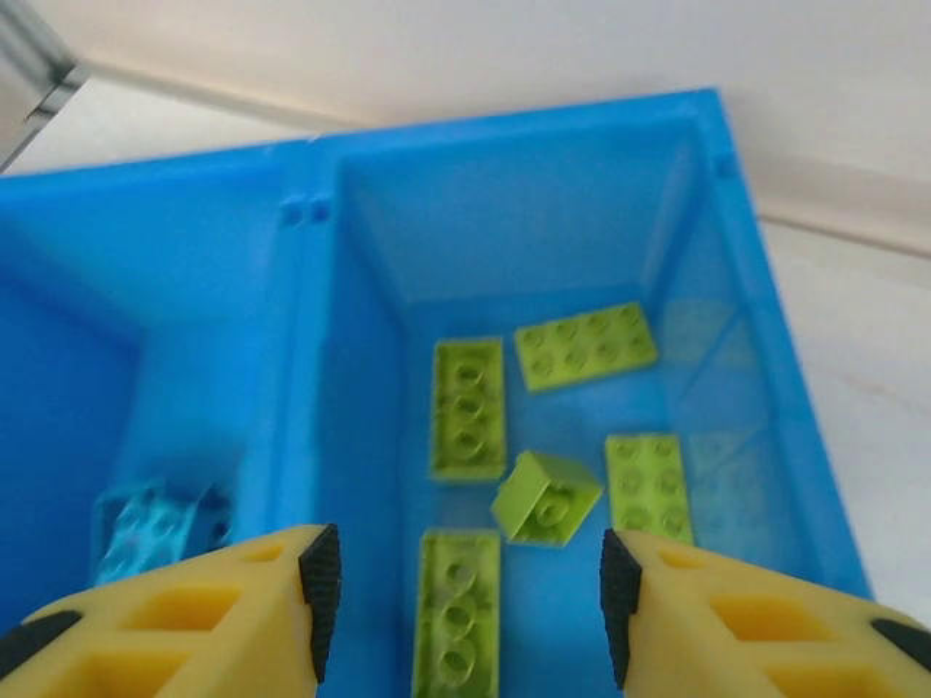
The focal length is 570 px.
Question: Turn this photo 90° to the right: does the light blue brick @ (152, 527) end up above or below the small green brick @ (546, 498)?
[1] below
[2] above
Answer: 2

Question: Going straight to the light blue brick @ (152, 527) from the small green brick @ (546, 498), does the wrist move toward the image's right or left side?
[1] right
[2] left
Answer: 2

